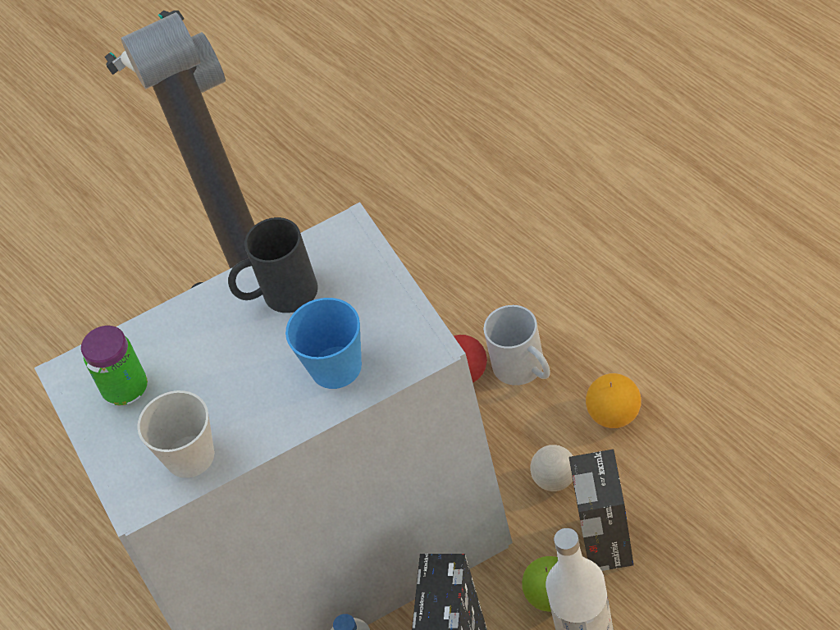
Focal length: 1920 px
The direct distance between the cup at pixel (326, 341) and the ball at pixel (551, 467) works out to 0.49 m.
The ball at pixel (551, 467) has a depth from the camera of 2.73 m.
Along the camera's viewing axis, the mug at pixel (515, 345) is 2.94 m out.
Between the spot at pixel (532, 416) and the cup at pixel (326, 341), the object deeper in the scene is the spot at pixel (532, 416).
From the viewpoint of this photo, the spot at pixel (238, 61) is 3.41 m away.
